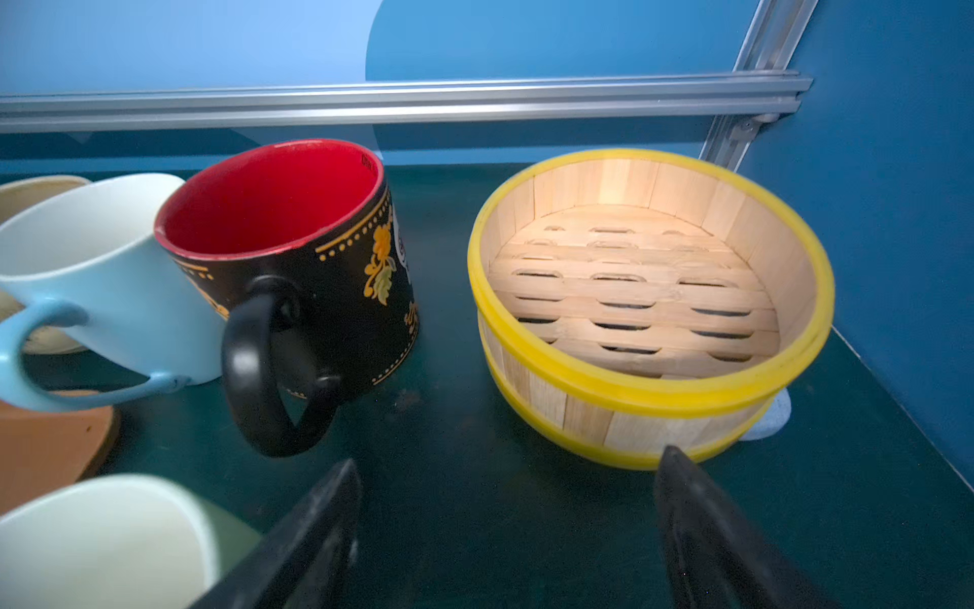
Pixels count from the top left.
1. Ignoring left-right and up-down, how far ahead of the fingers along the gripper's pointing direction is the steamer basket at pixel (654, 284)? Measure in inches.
That'd be 4.9 inches.
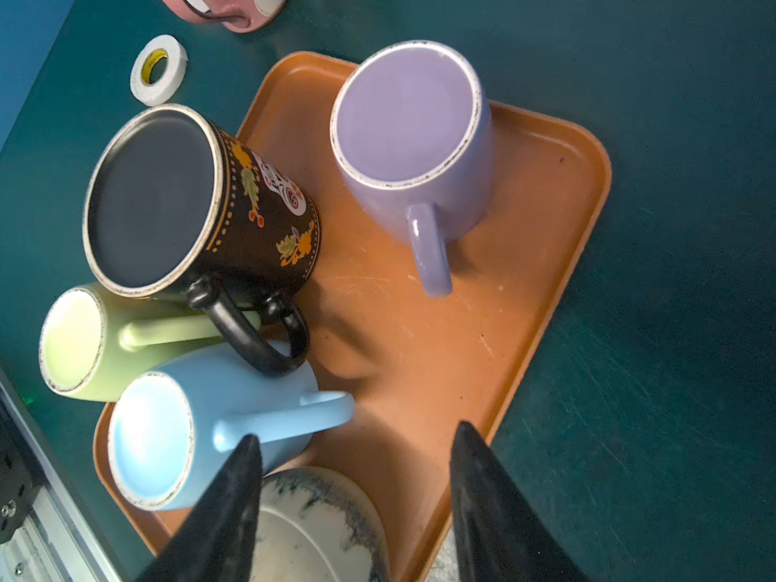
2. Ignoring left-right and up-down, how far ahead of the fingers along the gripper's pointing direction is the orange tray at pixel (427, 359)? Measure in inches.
That'd be 4.5 inches.
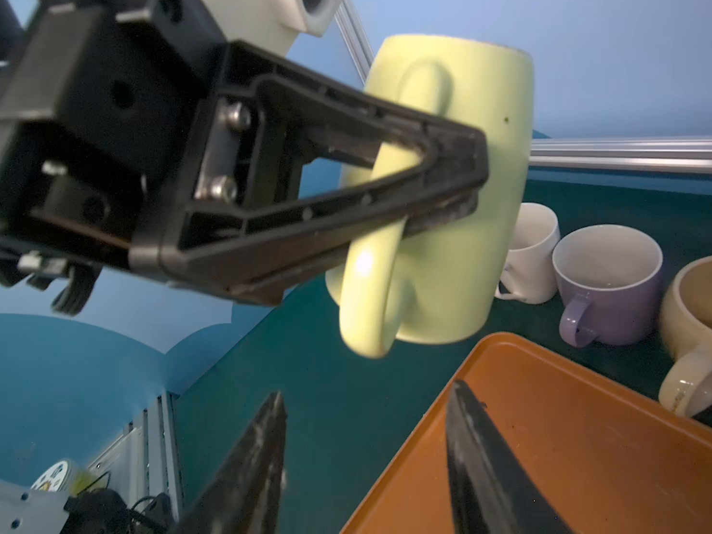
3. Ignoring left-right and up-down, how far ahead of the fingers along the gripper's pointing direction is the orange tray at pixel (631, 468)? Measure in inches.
That'd be 3.7 inches.
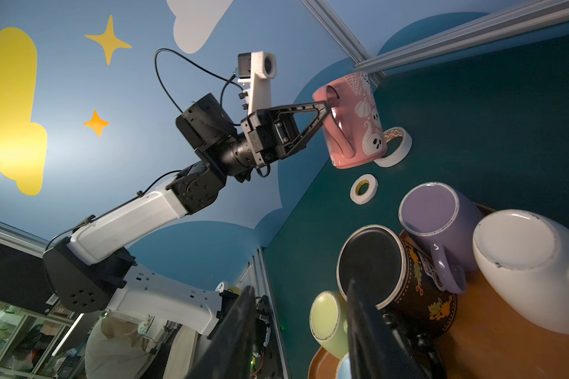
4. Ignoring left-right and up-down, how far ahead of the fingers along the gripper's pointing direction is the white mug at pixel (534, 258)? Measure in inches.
That'd be 2.5 inches.
